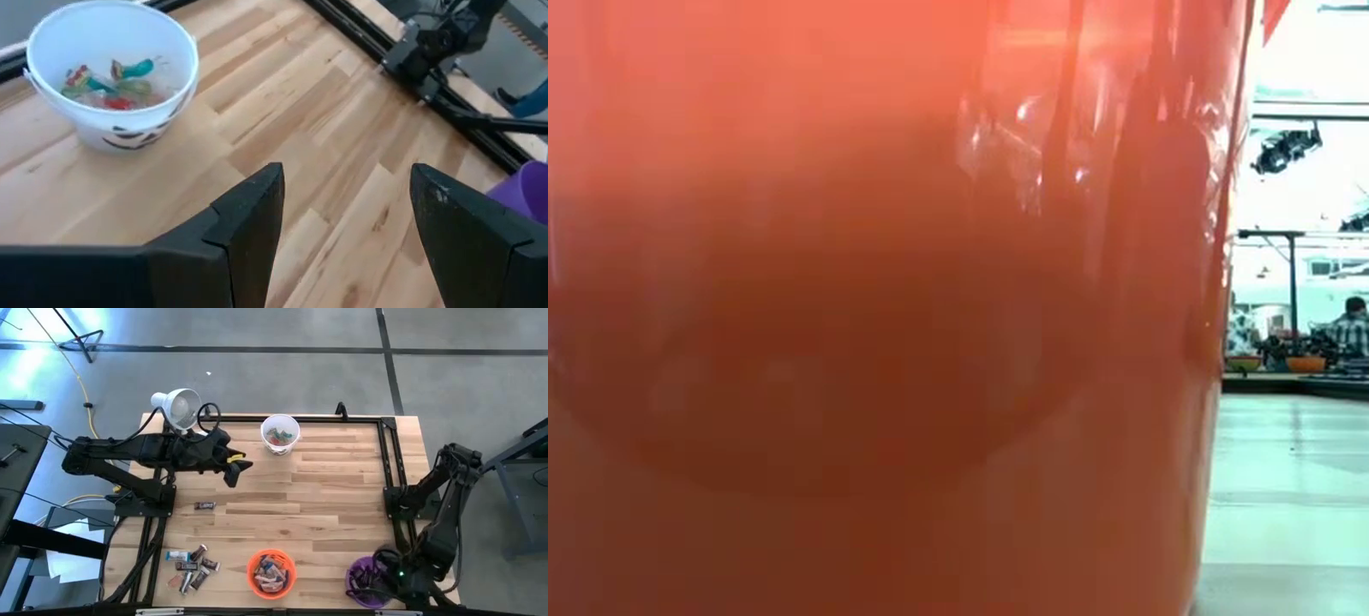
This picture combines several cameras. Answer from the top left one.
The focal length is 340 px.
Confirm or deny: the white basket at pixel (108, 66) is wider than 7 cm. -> yep
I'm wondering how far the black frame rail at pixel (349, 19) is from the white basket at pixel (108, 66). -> 47.4 cm
